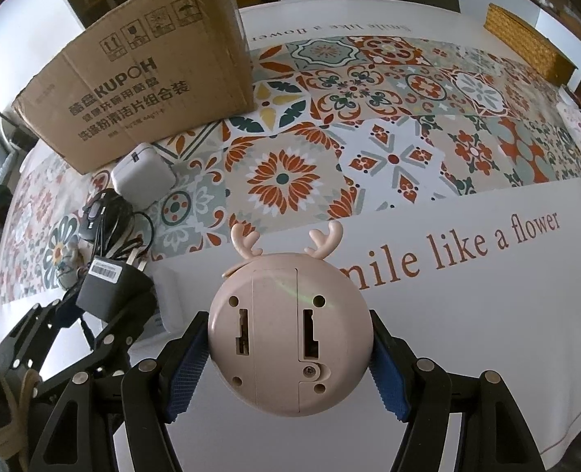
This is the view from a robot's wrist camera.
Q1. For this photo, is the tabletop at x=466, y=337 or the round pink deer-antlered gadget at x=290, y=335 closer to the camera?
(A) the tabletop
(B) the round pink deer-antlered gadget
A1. (B) the round pink deer-antlered gadget

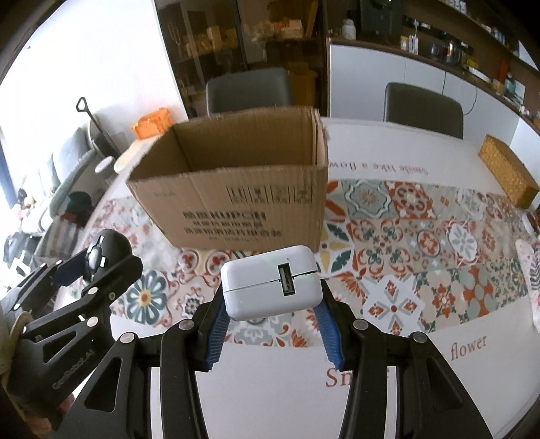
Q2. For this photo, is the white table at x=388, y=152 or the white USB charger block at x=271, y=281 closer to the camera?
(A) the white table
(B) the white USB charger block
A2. (B) the white USB charger block

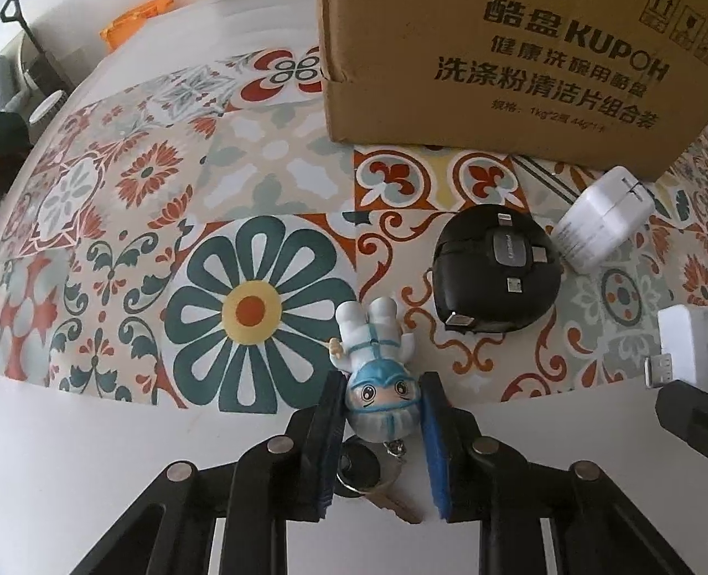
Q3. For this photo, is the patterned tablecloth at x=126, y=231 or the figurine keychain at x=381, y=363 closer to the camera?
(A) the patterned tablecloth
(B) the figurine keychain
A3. (B) the figurine keychain

